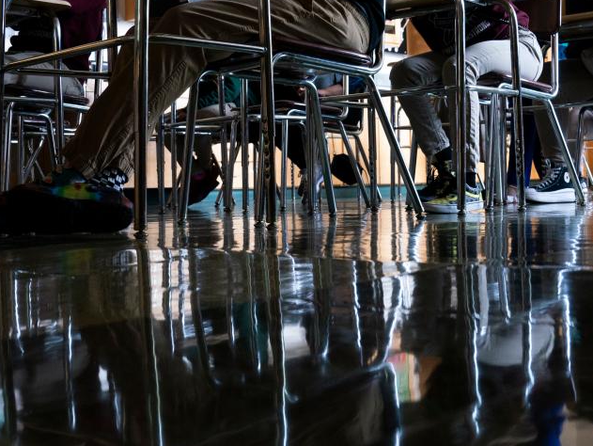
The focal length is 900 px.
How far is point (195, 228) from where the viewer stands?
6.60 ft

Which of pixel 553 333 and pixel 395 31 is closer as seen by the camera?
pixel 553 333

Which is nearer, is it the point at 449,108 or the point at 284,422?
the point at 284,422

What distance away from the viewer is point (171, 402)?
12.8 inches

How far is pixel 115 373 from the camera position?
39 cm

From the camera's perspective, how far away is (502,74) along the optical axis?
3.15m

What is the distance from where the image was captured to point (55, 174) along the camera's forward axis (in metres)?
1.78

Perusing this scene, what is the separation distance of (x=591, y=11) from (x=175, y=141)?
174 centimetres

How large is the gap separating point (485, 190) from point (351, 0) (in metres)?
1.75

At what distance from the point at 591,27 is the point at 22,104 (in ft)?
7.41

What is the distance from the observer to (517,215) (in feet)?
7.44

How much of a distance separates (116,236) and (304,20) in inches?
30.0

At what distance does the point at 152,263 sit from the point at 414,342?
0.62 meters

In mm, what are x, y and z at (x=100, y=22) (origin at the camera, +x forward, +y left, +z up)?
(3320, 737, 753)

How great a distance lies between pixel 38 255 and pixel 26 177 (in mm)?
3066

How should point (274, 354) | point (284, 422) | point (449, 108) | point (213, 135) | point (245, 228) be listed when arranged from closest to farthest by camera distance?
point (284, 422)
point (274, 354)
point (245, 228)
point (449, 108)
point (213, 135)

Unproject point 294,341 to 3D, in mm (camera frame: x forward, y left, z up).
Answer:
(465, 1, -60)

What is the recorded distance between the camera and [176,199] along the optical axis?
3134mm

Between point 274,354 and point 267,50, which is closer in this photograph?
point 274,354

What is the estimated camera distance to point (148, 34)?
1.80 metres

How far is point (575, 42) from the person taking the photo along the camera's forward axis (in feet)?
12.8

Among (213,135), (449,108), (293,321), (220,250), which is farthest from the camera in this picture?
(213,135)

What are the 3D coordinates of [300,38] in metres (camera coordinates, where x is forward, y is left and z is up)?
(2.12, -0.01, 0.44)
